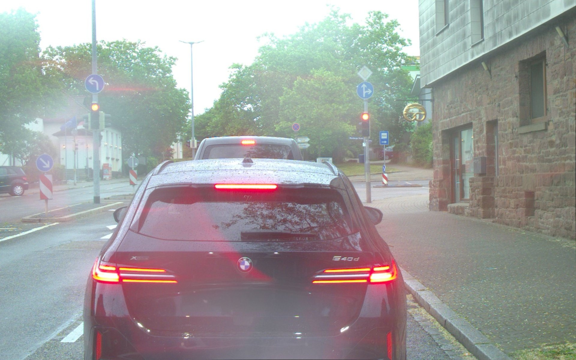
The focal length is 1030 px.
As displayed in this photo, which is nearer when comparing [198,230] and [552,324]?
[198,230]

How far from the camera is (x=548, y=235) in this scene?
17.2 metres

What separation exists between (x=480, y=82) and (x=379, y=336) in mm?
18047

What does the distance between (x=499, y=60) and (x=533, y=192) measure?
3728 millimetres

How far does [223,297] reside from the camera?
5268mm

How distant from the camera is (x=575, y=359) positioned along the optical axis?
7.17 metres

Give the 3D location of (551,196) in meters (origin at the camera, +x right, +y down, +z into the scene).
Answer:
(4.48, 0.33, 17.32)

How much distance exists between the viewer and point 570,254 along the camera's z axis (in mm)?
14241

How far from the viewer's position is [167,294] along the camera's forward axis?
5279 mm

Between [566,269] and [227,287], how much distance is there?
8268 millimetres

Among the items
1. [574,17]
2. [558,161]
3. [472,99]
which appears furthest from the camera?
[472,99]

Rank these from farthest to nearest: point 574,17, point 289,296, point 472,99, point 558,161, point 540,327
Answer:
point 472,99, point 558,161, point 574,17, point 540,327, point 289,296

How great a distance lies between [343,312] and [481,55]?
1695 cm

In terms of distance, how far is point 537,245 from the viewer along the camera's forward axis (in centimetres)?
1579

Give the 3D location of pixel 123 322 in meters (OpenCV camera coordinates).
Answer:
(-0.84, 0.75, 5.30)

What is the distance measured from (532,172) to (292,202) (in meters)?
14.3

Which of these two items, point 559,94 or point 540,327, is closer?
point 540,327

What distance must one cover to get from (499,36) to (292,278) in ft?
51.3

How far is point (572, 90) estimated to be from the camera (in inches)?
646

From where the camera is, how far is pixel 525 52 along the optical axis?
1919 cm

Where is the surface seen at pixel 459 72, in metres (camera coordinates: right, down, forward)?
(3.99, -2.37, 23.69)

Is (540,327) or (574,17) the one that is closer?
(540,327)

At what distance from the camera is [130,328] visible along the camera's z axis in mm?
5283
